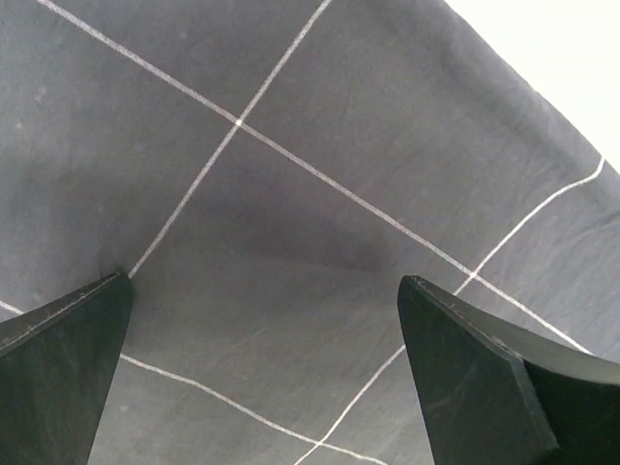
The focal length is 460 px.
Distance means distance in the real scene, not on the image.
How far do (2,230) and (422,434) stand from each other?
0.177 meters

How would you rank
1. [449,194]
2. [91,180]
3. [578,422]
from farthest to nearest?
[449,194] → [91,180] → [578,422]

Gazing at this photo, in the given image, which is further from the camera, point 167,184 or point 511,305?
point 511,305

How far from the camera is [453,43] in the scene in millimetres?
138

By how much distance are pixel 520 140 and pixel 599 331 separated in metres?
0.095

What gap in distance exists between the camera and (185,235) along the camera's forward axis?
5.59 inches

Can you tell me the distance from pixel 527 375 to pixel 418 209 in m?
0.084

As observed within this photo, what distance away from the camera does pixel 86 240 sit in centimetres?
13.7

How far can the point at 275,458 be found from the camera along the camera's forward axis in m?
0.185

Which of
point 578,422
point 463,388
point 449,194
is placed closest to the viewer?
point 578,422

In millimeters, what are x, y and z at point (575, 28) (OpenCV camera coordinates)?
(82, -63, 145)

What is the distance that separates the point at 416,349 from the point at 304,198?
2.21 inches

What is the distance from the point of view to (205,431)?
17.3 centimetres

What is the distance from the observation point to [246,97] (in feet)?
0.425

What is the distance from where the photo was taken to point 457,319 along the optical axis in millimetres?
104

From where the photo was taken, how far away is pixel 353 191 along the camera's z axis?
5.80 inches

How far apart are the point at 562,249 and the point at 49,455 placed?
0.175 meters

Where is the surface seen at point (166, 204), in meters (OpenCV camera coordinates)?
(-0.044, -0.009, 0.137)

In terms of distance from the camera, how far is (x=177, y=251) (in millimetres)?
143

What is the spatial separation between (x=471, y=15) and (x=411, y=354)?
102 millimetres

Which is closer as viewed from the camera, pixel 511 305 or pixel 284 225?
pixel 284 225

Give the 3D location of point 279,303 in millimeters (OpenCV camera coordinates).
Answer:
(-11, 25, 158)
